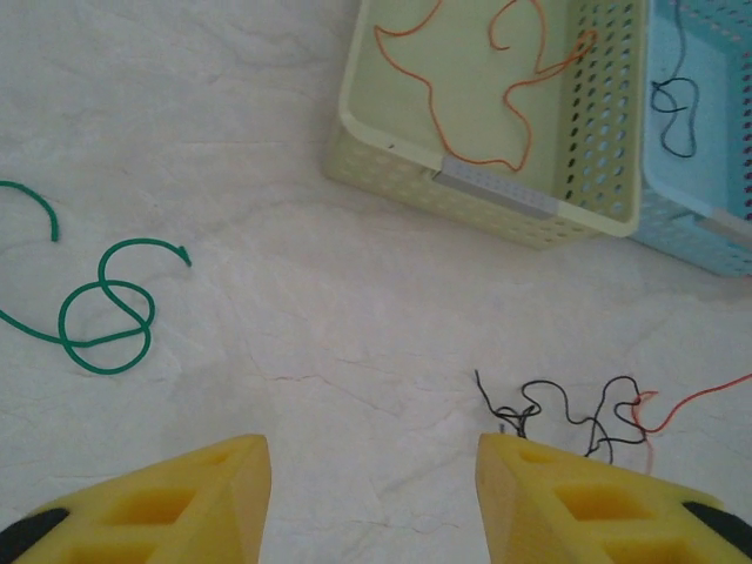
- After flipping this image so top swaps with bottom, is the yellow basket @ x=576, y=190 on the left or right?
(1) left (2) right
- 2
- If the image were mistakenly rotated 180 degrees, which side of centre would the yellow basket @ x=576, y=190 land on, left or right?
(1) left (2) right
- 1
